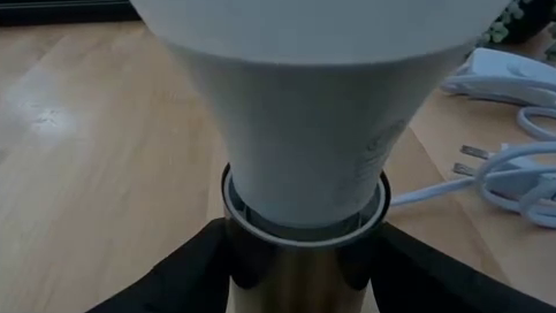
Prompt: At what distance from the camera does the surface at (252, 312) appear?
Response: 0.098 m

Prompt: At what distance from the camera does the surface at (534, 58) appear?
Response: 0.339 m

Prompt: At what distance from the camera does the surface at (85, 98) appear?
Response: 0.282 m

Prompt: At what distance from the camera does the surface at (172, 260) appear?
Response: 0.076 m

Prompt: At what distance from the camera does the surface at (175, 144) appear?
Response: 0.234 m

Prompt: At what distance from the camera does the surface at (33, 16) appear?
Response: 0.408 m

